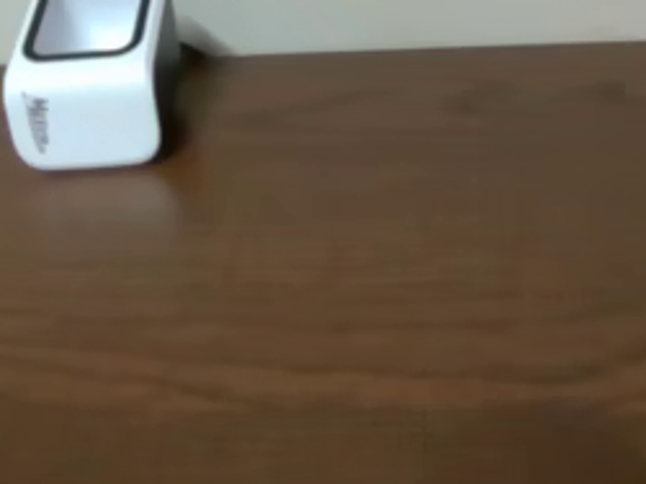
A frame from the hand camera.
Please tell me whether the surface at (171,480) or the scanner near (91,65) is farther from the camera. The scanner near (91,65)
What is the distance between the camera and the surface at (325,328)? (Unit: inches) 14.4 inches
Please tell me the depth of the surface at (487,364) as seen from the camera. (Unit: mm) 338 millimeters
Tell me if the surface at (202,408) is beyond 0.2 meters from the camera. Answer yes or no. Yes
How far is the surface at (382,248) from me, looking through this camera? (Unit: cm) 40.9 centimeters
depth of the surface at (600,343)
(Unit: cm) 34.0 centimeters
